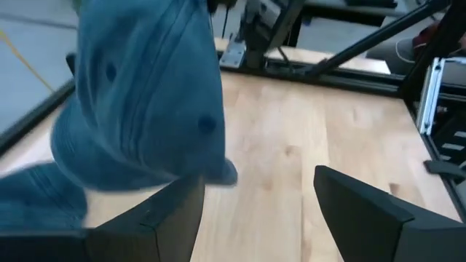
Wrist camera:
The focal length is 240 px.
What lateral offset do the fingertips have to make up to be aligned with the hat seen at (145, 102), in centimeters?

Left by 5.7 cm.

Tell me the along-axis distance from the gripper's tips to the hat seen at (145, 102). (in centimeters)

2.7 cm.

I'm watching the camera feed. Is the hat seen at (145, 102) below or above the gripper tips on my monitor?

Above.

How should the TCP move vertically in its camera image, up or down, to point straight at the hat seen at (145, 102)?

Up.

